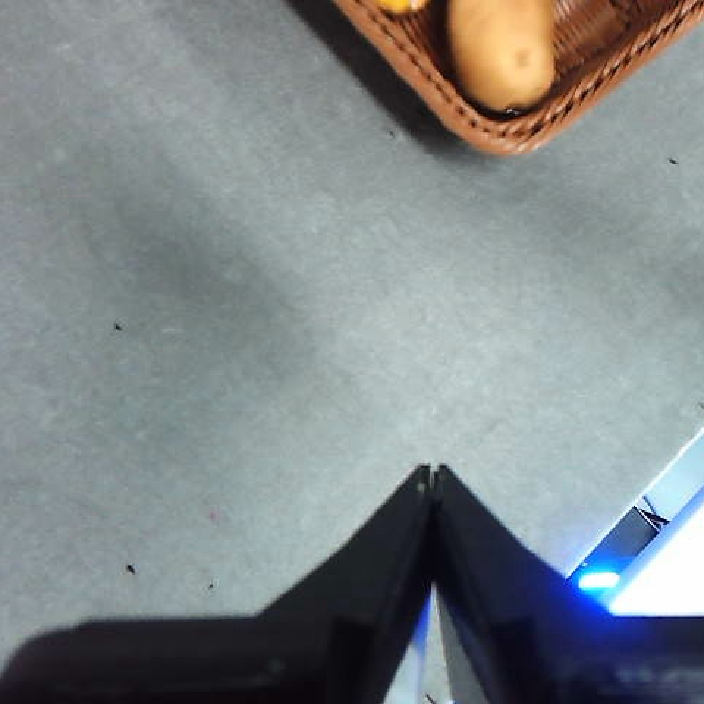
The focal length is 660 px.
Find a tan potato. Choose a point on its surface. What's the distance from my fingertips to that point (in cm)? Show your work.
Where the fingertips would meet: pixel (431, 487), depth ≈ 13.3 cm
Tan potato: pixel (502, 50), depth ≈ 36.8 cm
Ahead = object depth - fingertip depth = 36.8 - 13.3 = 23.5 cm
Right of the fingertips ≈ 3.9 cm
Down from the fingertips ≈ -19.3 cm
Total distance = √(ahead² + right² + down²) = √(23.5² + 3.9² + (-19.3)²) = 30.7 cm
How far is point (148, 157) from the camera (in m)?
0.376
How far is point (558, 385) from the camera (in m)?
0.379
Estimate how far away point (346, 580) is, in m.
0.086
